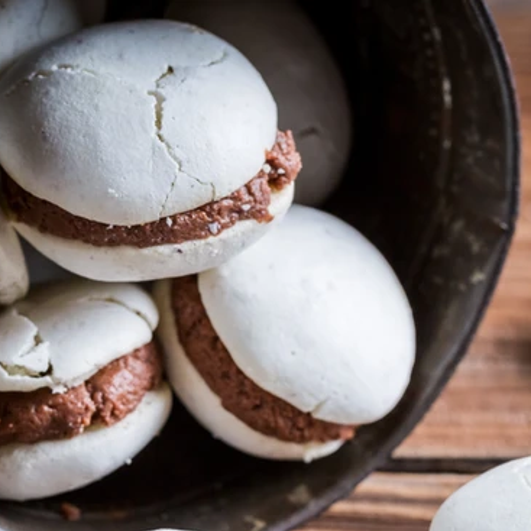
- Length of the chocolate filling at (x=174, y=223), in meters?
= 0.040
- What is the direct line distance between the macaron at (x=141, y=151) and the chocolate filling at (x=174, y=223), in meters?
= 0.013
